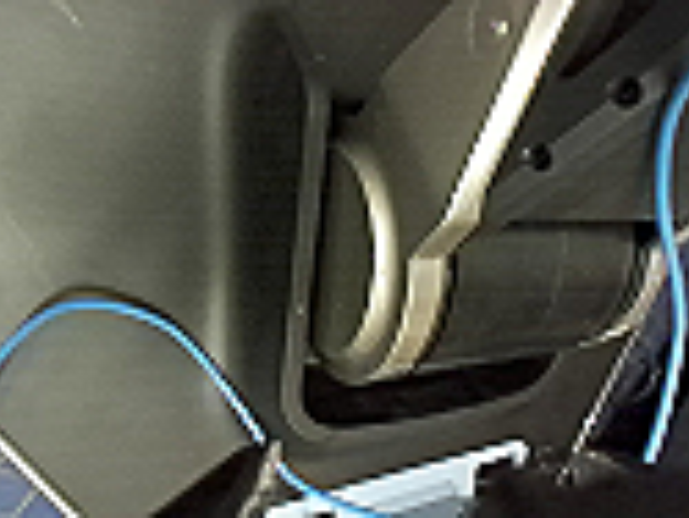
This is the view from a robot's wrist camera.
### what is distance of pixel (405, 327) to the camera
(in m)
0.20 metres

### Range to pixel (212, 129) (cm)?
24 centimetres

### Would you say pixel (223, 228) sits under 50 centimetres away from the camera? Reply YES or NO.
YES

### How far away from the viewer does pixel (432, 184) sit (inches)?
7 inches

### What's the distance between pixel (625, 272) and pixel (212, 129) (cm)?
22 centimetres

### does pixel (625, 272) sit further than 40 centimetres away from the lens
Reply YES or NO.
NO

